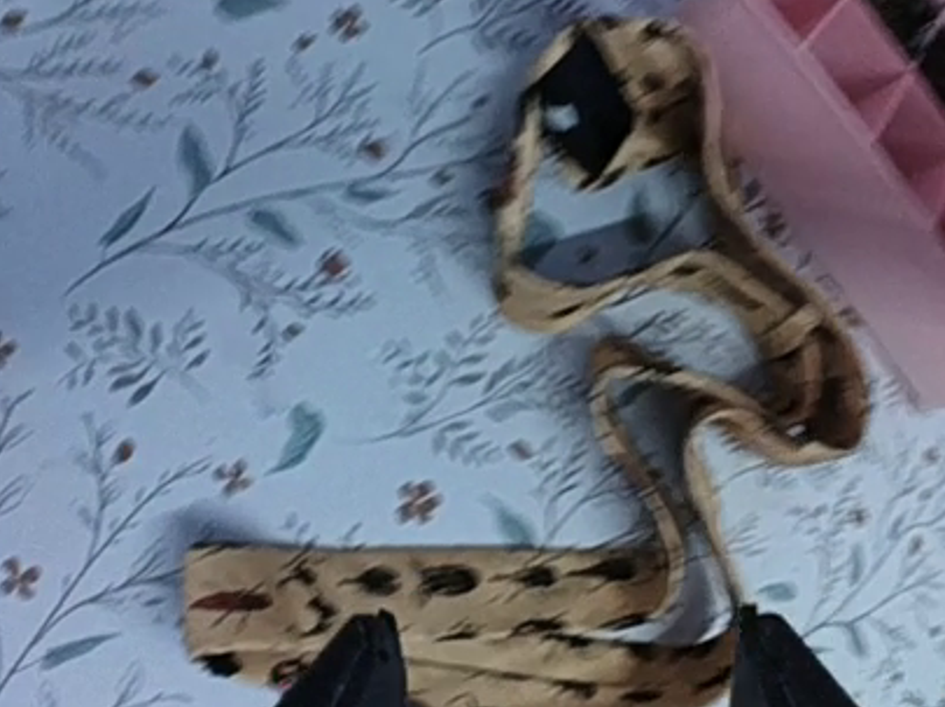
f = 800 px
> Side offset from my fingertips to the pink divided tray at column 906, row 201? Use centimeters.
Right 16.2 centimeters.
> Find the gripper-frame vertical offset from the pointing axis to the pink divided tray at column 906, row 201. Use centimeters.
Down 4.6 centimeters.
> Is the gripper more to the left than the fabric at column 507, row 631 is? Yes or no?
No.
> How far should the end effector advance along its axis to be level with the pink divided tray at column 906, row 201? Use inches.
10.6 inches.
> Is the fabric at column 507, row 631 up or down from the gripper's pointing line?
Down.
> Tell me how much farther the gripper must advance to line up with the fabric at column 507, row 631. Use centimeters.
12.0 centimeters.
